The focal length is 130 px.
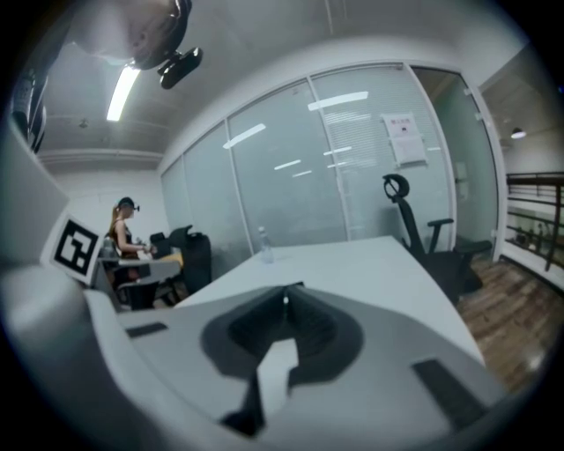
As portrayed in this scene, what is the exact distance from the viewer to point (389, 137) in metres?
0.835

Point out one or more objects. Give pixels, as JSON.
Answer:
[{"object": "person", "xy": [123, 233]}]

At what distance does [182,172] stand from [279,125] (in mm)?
1876

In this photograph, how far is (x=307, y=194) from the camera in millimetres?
1212

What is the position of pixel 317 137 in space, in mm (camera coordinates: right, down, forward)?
(305, -790, 1073)

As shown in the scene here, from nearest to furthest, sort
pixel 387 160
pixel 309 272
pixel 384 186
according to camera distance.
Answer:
1. pixel 309 272
2. pixel 384 186
3. pixel 387 160

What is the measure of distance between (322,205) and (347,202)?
222mm

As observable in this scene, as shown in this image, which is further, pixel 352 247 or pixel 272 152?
pixel 272 152

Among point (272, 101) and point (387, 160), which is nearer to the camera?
point (387, 160)

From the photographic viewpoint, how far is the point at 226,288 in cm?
59.3

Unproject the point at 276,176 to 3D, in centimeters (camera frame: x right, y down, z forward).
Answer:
(-8.3, -47.9, 129.6)

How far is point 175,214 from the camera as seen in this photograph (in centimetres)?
220.2

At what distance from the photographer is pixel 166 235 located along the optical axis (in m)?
2.391

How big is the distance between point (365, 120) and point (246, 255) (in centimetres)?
194.3

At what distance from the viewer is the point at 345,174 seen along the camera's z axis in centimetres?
105.1

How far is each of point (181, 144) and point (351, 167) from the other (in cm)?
272.5

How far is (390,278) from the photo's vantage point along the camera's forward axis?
38.8cm

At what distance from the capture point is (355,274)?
0.492 metres
